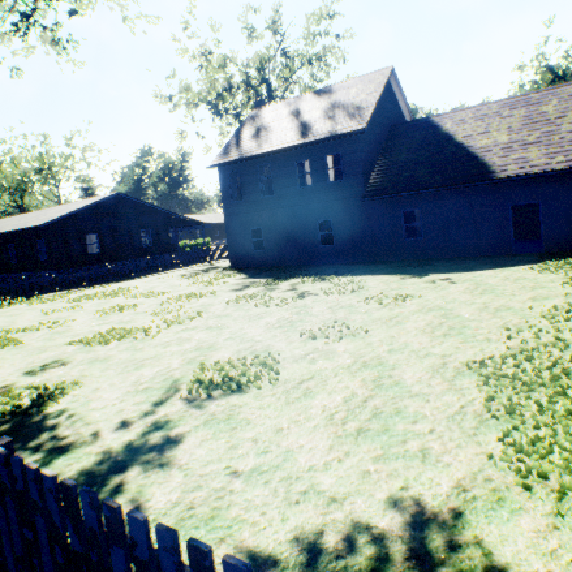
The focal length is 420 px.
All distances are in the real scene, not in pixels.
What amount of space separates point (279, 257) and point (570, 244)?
15017 millimetres

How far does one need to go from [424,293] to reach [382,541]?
384 inches

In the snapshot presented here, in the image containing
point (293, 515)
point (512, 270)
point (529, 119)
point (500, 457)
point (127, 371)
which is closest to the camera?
point (293, 515)

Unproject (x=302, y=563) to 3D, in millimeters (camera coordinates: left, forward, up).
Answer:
(-128, 3224, -2040)

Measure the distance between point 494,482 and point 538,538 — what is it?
67 centimetres

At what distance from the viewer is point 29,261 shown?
1322 inches

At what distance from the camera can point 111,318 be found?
47.7ft

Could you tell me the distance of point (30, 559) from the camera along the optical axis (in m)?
2.71

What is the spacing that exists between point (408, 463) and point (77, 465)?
3743 mm

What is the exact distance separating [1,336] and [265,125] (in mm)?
20341

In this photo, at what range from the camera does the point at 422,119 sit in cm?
2416

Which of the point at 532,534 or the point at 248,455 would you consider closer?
the point at 532,534

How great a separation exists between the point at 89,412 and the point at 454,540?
5.42m

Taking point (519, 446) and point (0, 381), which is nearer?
point (519, 446)

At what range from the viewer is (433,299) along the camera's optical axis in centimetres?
1148

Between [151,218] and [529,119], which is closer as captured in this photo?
[529,119]

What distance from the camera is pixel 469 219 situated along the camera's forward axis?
19243mm

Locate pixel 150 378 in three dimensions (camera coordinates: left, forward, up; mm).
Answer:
(2475, 7793, -1662)

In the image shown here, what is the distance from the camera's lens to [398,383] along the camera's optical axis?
6193mm

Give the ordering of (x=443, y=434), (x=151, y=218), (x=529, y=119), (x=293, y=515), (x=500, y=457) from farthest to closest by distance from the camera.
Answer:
(x=151, y=218)
(x=529, y=119)
(x=443, y=434)
(x=500, y=457)
(x=293, y=515)

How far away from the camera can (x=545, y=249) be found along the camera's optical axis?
17.8 m

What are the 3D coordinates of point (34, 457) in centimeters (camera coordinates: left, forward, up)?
(311, 536, -211)

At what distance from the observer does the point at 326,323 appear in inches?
402
